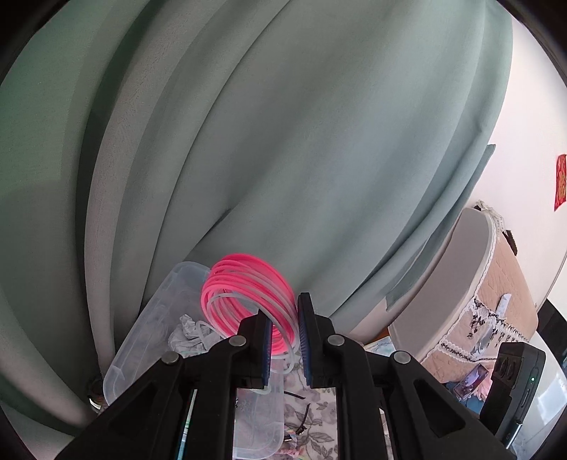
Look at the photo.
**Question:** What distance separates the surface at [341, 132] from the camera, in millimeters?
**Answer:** Its depth is about 326 millimeters.

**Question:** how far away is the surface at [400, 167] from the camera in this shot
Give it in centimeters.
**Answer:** It's about 37.0 centimeters away.

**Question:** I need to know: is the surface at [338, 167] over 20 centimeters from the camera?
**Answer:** Yep

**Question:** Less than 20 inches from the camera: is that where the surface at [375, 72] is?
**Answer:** Yep

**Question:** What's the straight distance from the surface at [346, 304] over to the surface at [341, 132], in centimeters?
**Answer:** It's about 42.8 centimeters.

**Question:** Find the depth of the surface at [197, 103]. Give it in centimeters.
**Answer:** Somewhere near 23.3 centimeters.

